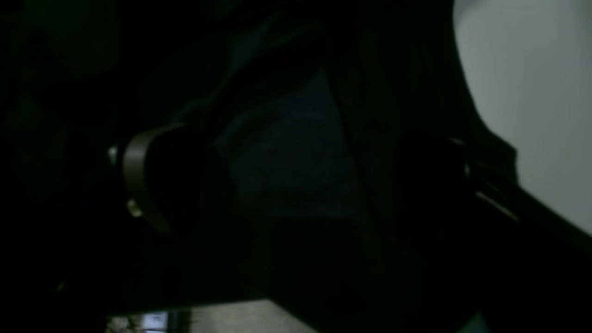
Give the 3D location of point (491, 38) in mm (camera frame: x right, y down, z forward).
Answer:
(120, -79, 154)

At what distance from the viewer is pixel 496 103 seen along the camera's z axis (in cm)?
15.3

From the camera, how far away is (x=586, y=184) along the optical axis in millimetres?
158

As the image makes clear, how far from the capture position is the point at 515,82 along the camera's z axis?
155 millimetres

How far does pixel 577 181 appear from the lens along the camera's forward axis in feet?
0.52

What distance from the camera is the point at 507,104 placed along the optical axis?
154 millimetres

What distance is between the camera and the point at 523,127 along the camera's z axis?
15.4 centimetres

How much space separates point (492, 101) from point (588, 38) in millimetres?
93

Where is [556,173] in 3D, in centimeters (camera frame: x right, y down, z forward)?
(16.3, 0.4, 15.6)

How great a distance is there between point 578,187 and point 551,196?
0.02 meters

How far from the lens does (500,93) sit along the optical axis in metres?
0.15

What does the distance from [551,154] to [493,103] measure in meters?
0.05

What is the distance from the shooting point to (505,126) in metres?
0.15

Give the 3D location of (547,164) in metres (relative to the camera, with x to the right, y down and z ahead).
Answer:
(0.156, -0.002, 0.156)

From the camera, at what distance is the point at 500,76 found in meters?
0.15
